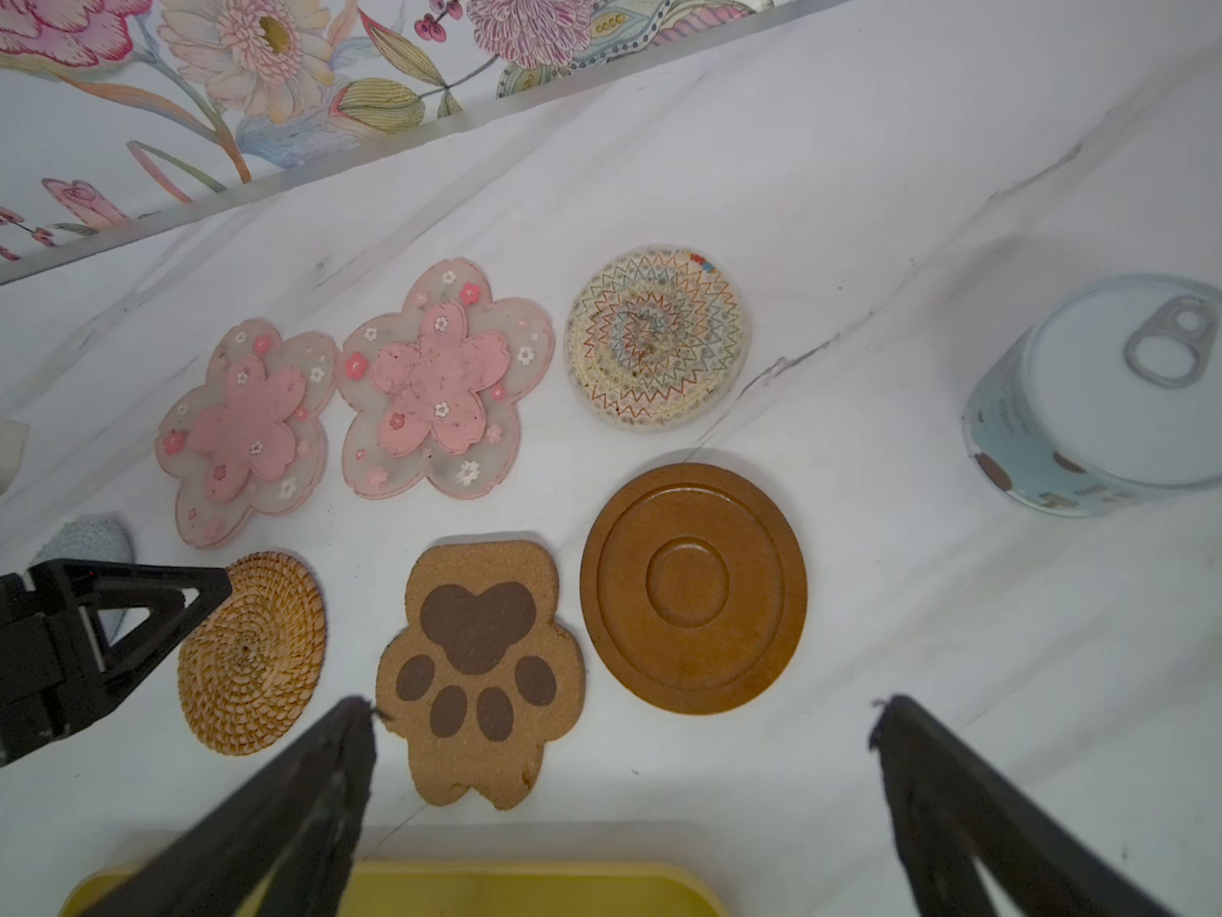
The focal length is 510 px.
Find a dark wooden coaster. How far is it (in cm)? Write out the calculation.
Position in the image: (693, 587)
Edges: (580, 588), (806, 588)
Span in pixels = 806 - 580 = 226 px
Actual span ≈ 10.7 cm
Depth = focal length · actual span / span in pixels = 510 · 10.7 / 226 = 24.1 cm
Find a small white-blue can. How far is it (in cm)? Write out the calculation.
Position in the image: (1136, 403)
Edges: (1100, 282), (1152, 498)
Span in pixels = √((1152 - 1100)² + (498 - 282)²) = 222 px
Actual span ≈ 7.3 cm
Depth = focal length · actual span / span in pixels = 510 · 7.3 / 222 = 16.8 cm
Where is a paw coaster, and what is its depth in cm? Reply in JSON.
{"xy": [479, 682], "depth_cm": 26.5}
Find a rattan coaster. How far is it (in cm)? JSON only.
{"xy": [254, 651], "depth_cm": 30.7}
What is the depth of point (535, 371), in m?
0.307
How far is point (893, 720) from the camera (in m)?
0.090
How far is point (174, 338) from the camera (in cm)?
40.4
